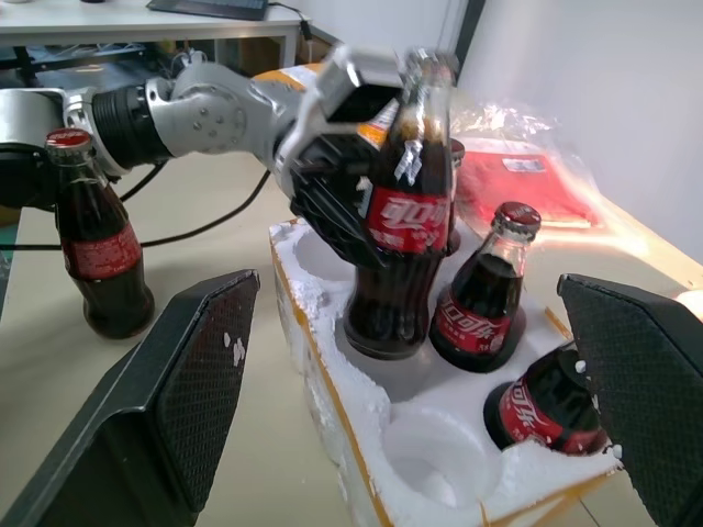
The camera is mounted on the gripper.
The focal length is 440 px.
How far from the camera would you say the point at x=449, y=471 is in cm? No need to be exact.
27cm

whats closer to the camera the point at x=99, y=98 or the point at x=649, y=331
The point at x=649, y=331

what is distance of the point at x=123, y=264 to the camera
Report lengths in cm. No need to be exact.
33cm

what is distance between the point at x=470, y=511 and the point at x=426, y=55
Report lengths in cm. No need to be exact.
22cm

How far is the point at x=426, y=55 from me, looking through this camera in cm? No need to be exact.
21cm

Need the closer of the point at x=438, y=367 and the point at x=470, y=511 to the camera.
The point at x=470, y=511

